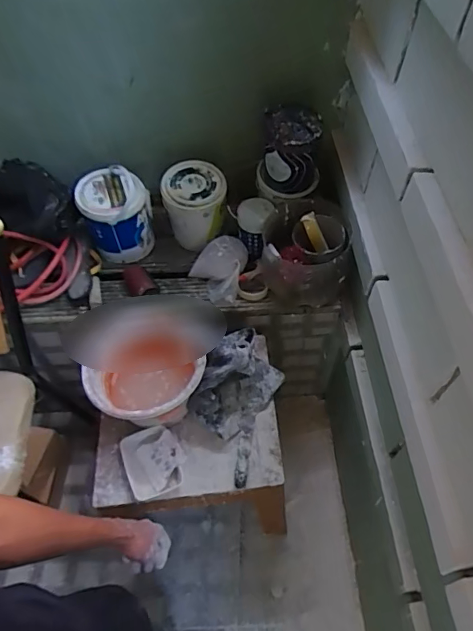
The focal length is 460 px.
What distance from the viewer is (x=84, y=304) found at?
1.270 m

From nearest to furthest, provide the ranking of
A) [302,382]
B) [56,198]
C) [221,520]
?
[56,198] → [221,520] → [302,382]

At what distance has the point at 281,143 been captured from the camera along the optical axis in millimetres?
1109

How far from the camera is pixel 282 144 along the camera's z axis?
1110 millimetres

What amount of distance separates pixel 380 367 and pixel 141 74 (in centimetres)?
98.6

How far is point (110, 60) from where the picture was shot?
123.8cm

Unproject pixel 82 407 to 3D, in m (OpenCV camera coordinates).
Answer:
(-0.480, 0.305, 1.523)

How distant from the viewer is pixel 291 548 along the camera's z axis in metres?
1.351

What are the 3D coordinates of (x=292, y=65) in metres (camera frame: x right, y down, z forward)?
(0.151, -0.623, 1.182)

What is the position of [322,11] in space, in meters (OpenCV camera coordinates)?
(0.217, -0.720, 1.122)

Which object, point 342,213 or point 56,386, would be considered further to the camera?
point 56,386

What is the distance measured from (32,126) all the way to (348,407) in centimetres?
129.5

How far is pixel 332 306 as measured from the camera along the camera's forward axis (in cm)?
125.4

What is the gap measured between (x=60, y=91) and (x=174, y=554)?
4.366 feet

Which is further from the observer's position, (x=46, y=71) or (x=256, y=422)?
(x=46, y=71)

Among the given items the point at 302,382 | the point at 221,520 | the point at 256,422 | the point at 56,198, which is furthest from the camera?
the point at 302,382

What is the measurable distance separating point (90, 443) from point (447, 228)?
4.513 feet

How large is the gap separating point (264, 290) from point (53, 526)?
0.859 meters

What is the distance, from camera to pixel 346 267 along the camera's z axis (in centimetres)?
113.0

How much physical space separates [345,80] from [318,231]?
377 millimetres

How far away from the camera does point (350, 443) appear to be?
4.873 ft

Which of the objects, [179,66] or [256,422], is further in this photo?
[179,66]

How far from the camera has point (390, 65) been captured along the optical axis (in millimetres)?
904
